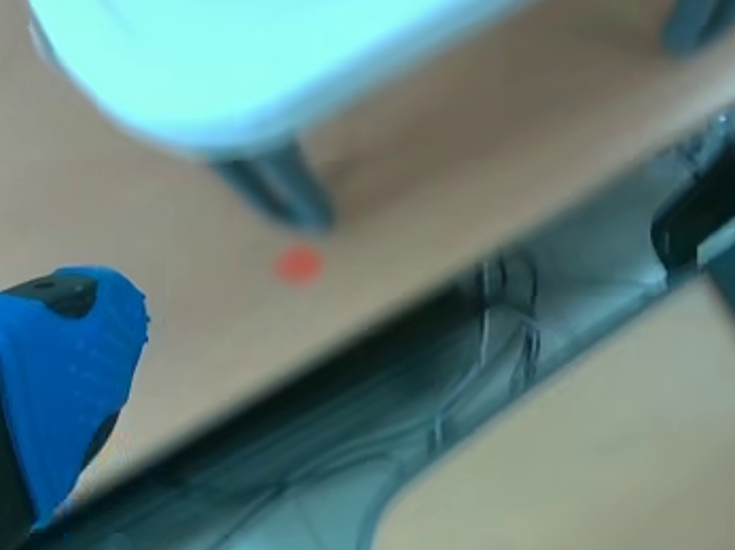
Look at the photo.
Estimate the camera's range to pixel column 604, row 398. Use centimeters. Around 43.6 centimeters.
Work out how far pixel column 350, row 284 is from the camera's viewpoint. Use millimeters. The camera is 479 millimeters from pixel column 350, row 284.
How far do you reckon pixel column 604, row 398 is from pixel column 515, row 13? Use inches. Around 9.1 inches, point to point.
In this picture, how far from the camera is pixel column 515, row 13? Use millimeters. The camera is 492 millimeters from pixel column 515, row 13.
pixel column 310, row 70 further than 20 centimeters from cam yes
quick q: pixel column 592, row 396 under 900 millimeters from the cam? yes
